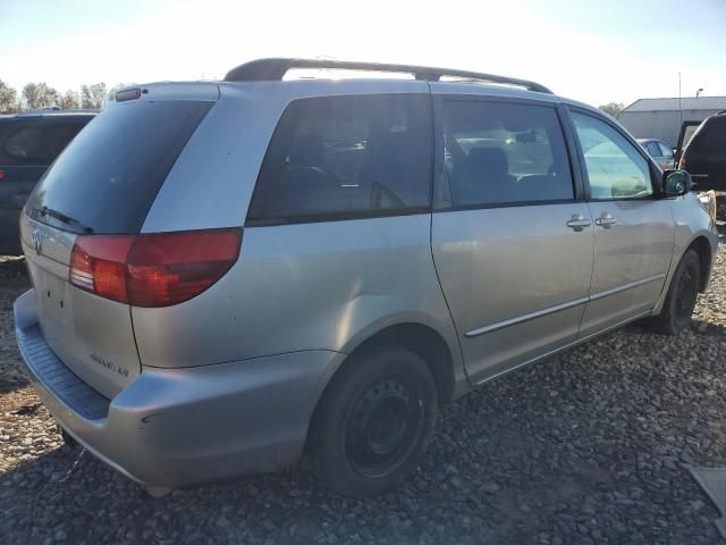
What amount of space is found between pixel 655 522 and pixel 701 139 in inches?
386

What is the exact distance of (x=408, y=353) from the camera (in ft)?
8.68

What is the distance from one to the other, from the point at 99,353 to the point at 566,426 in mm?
2460

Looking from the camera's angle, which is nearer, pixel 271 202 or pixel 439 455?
pixel 271 202

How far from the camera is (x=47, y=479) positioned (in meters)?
2.83

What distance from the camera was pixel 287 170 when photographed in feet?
7.43

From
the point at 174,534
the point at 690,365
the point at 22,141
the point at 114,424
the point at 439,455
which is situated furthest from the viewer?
the point at 22,141

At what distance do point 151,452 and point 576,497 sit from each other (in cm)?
186

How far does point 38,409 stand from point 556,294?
9.91 feet

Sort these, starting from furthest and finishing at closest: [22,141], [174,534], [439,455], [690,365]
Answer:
[22,141] > [690,365] > [439,455] > [174,534]

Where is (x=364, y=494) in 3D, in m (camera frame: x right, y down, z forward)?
(0.01, 0.95, 2.61)

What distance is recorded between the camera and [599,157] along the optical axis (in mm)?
3875

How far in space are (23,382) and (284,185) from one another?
2.68m

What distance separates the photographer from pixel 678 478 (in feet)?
9.46

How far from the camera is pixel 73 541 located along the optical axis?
243 centimetres

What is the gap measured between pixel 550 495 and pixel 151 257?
203cm

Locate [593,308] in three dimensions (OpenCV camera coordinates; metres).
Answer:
(1.41, 0.22, 3.70)

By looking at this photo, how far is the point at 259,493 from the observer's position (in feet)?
9.02

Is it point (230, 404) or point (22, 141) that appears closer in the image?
point (230, 404)

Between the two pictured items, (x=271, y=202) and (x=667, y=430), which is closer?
(x=271, y=202)

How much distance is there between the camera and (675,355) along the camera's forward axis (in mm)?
4438

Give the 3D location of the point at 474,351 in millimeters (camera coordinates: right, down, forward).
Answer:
(542, 382, 2939)

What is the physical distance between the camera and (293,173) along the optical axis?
89.7 inches
